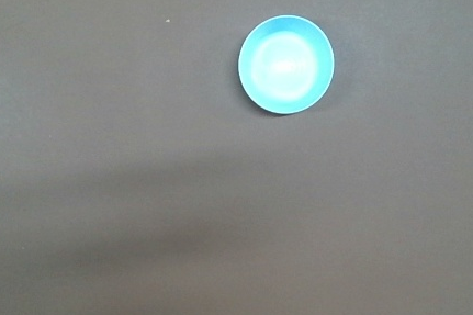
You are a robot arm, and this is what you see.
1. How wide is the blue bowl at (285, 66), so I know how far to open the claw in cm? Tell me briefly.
The blue bowl at (285, 66) has a width of 12.3cm.
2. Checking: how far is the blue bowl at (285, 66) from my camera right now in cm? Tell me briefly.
The depth of the blue bowl at (285, 66) is 56.4cm.
